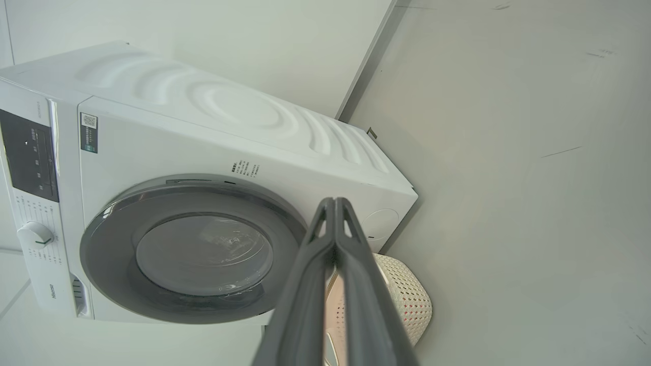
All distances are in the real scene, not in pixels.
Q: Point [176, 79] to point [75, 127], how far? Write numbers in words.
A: Two hundred eight millimetres
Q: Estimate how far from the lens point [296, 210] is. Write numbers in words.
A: Four hundred eighty-seven millimetres
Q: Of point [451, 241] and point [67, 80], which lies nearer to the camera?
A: Point [67, 80]
